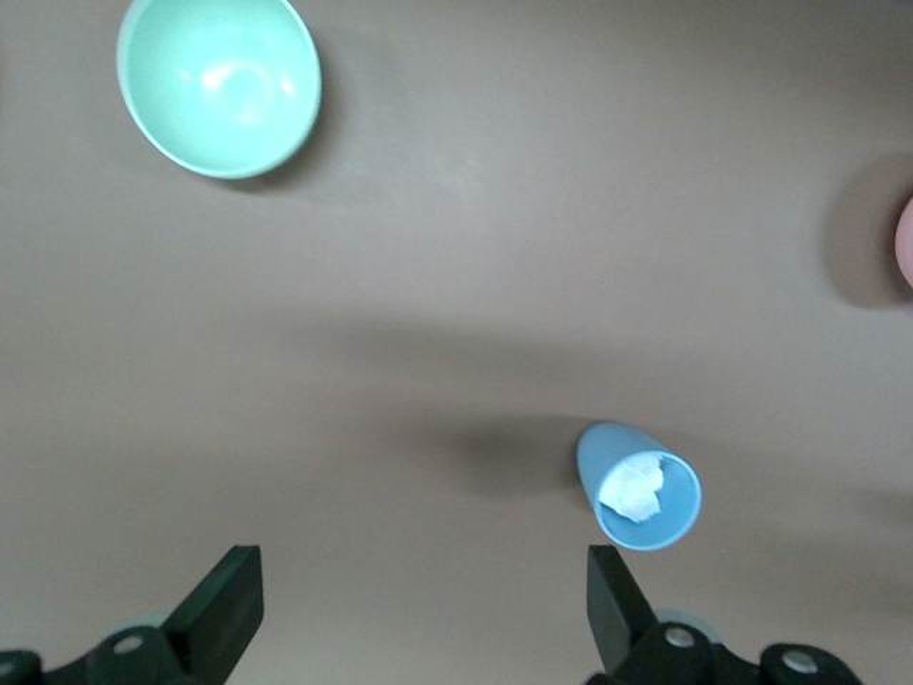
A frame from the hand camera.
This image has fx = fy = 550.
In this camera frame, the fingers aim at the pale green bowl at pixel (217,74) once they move up.
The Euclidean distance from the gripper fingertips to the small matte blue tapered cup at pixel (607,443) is 31.3 cm.
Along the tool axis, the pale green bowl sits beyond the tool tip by 27.3 cm.
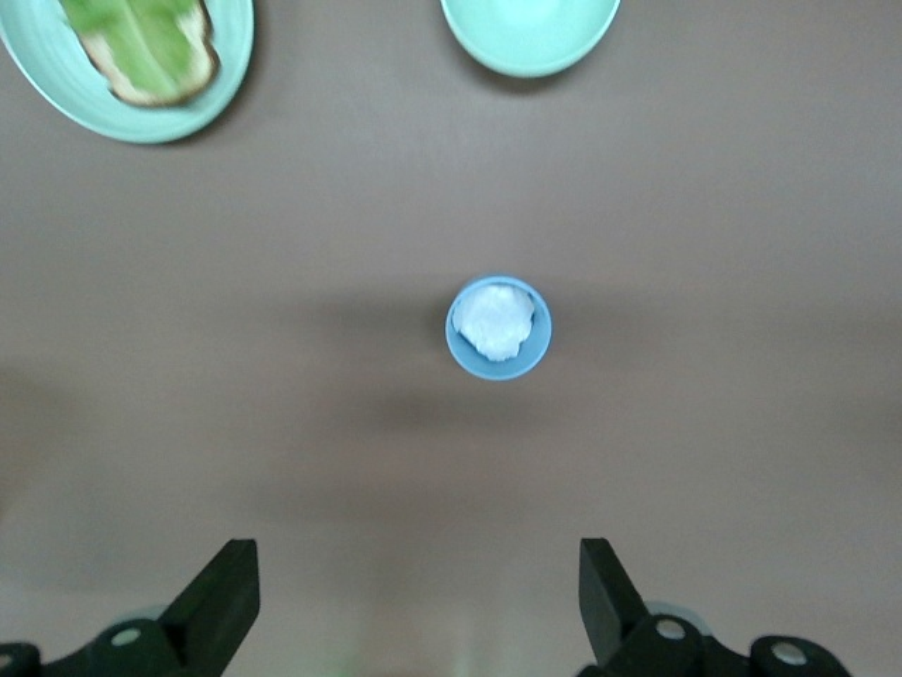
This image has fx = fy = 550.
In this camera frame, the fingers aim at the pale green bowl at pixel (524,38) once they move up.
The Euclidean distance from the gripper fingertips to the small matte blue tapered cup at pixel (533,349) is 30.7 cm.
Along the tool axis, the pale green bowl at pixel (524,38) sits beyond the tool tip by 29.9 cm.
